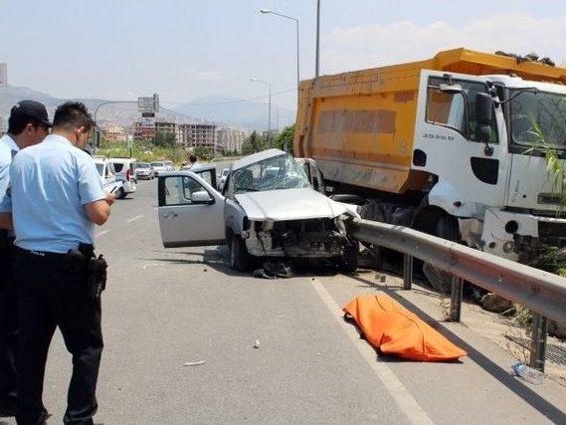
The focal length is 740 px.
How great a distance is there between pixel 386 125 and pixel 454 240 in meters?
2.60

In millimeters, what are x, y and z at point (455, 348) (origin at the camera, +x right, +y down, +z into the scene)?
(1457, 1154, 6246)

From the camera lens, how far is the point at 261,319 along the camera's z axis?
7.66 meters

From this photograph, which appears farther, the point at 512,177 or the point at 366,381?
the point at 512,177

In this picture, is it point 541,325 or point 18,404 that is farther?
point 541,325

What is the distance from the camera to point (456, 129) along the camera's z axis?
9822 millimetres

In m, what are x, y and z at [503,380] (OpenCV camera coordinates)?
(1.69, 1.29, 5.64)

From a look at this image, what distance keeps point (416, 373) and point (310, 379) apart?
0.85 meters

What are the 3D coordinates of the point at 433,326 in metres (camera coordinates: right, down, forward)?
(1.49, 1.13, 7.30)

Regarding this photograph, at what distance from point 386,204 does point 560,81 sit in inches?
128

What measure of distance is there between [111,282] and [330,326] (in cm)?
400

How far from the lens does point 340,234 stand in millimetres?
10316

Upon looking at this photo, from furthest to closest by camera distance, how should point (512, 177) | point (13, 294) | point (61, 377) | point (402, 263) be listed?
point (402, 263) → point (512, 177) → point (61, 377) → point (13, 294)

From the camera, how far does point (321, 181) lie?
13131mm

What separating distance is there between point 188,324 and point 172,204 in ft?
16.4

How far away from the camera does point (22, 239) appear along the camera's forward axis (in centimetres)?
405

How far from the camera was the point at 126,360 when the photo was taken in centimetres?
610

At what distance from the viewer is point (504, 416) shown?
483cm

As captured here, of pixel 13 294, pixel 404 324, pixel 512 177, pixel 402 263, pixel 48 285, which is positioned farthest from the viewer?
pixel 402 263

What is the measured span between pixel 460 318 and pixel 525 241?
6.80ft

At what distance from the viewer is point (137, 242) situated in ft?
51.7

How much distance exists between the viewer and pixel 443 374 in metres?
5.74

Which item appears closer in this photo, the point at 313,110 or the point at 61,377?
the point at 61,377
